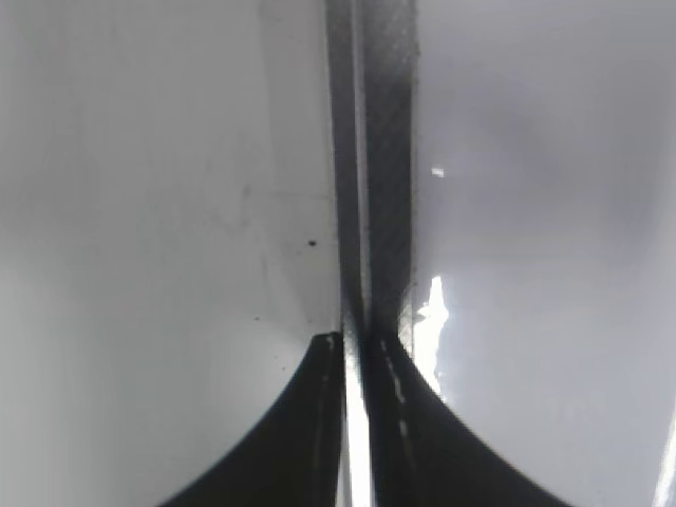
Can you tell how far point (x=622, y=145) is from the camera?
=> ~10.4 cm
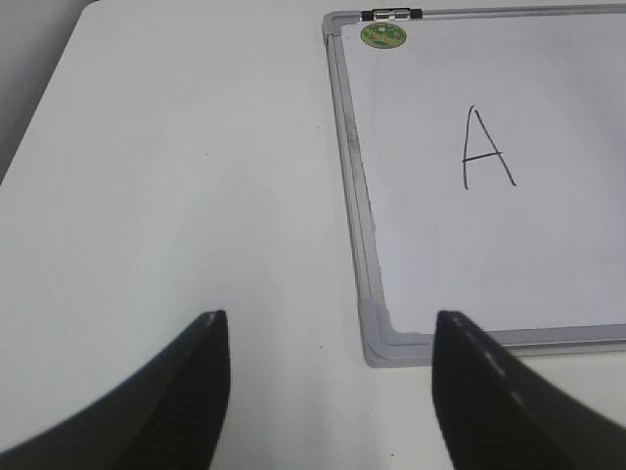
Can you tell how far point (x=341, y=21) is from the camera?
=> ~52.7 cm
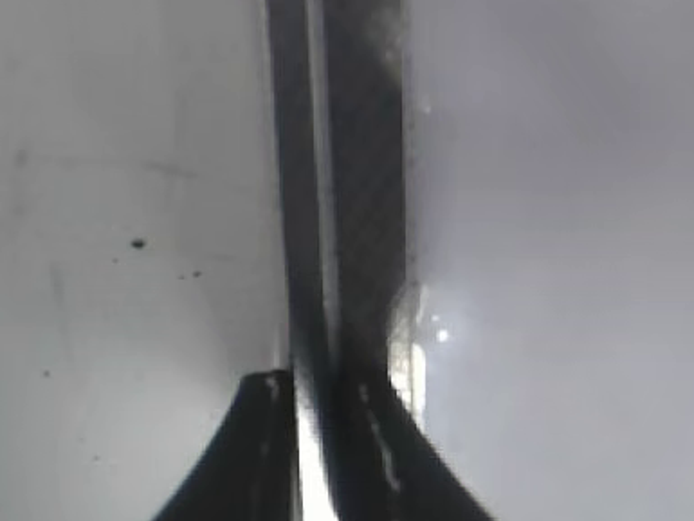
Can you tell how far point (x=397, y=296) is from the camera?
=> ~12.0 cm
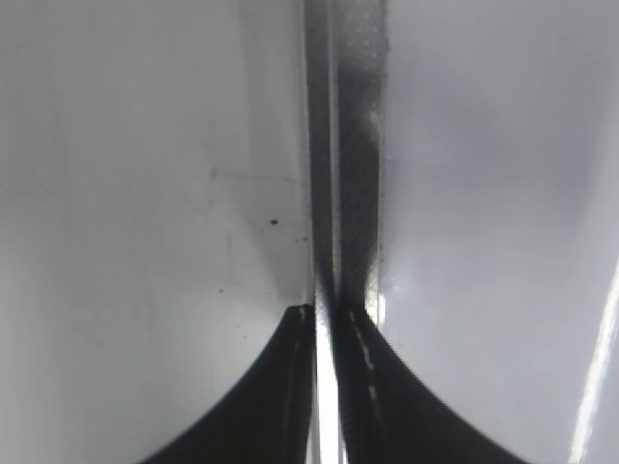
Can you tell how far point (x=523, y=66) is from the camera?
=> ~10.5 cm
